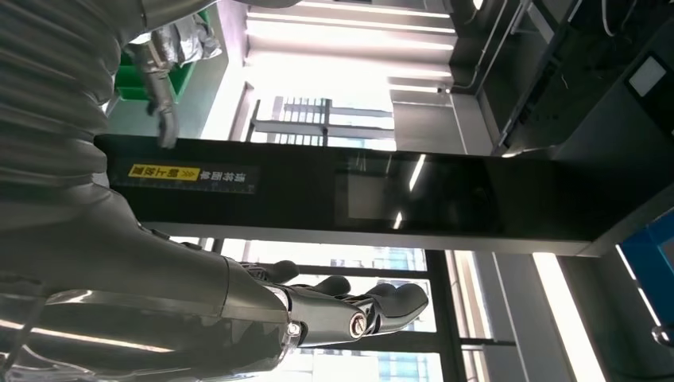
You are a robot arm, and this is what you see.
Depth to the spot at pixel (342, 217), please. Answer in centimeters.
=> I'd estimate 42.8 centimeters.
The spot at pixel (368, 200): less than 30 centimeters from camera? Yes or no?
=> no
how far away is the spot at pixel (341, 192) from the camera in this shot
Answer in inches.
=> It's about 17.6 inches away.
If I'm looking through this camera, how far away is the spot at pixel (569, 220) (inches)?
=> I'd say 17.7 inches.
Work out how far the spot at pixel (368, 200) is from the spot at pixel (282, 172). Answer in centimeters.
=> About 12.0 centimeters.
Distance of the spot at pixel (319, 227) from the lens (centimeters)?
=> Approximately 41.8 centimeters.
